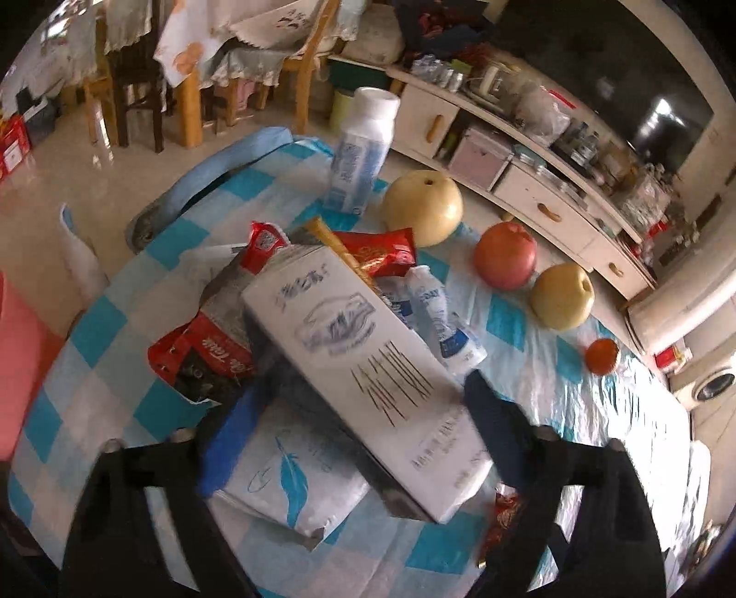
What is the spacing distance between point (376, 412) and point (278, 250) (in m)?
0.098

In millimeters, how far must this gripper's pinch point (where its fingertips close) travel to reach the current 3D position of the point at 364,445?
43

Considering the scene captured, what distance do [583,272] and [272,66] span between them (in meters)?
1.260

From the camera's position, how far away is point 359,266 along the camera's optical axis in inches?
7.79

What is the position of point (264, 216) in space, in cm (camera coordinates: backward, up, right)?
(-26.3, 8.4, -10.0)

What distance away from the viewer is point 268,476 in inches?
4.85

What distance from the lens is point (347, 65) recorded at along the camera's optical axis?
95.7cm

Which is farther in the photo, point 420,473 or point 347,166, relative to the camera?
point 347,166

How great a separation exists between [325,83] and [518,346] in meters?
1.455

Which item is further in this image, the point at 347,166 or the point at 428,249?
the point at 428,249

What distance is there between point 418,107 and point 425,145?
0.583ft

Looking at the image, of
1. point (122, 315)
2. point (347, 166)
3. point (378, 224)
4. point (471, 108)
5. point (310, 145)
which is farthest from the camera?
point (471, 108)

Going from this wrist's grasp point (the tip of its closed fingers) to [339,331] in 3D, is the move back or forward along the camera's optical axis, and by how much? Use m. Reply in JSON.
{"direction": "back", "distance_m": 0.018}

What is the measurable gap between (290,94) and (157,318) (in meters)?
1.711

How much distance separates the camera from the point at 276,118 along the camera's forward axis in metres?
1.231

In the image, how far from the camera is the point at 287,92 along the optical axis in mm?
1312

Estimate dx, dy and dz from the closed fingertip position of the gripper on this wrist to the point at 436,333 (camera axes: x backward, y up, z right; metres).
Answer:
(-0.071, 0.011, 0.053)

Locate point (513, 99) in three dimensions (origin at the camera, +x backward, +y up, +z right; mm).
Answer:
(-830, 840, 627)

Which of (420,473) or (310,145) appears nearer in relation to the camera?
(420,473)

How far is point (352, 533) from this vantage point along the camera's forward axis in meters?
0.142

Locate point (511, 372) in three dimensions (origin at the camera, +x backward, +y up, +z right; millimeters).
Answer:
(-243, -70, 144)

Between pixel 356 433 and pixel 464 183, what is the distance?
125.3 centimetres

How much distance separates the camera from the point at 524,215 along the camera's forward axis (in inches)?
43.35

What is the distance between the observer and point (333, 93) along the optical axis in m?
1.156

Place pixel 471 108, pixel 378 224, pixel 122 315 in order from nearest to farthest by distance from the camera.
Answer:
pixel 122 315, pixel 378 224, pixel 471 108

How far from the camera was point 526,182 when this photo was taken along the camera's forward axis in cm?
99.4

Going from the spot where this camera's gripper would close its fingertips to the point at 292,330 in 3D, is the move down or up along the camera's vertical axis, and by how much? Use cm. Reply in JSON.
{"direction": "up", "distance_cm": 2.3}
